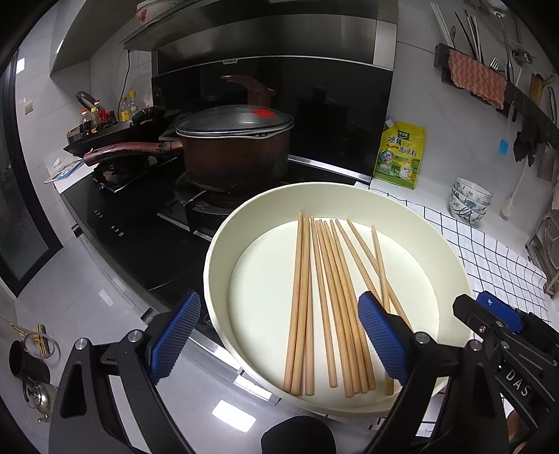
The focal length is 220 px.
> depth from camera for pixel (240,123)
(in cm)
That's 25.1 cm.
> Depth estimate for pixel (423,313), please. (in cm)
20.3 cm or so.
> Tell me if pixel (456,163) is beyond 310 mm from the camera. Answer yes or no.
Yes
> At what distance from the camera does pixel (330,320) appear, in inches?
Its depth is about 7.9 in.
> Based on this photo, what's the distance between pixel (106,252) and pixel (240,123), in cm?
The distance is about 30.4 cm.
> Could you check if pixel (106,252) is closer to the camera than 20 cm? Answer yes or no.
No
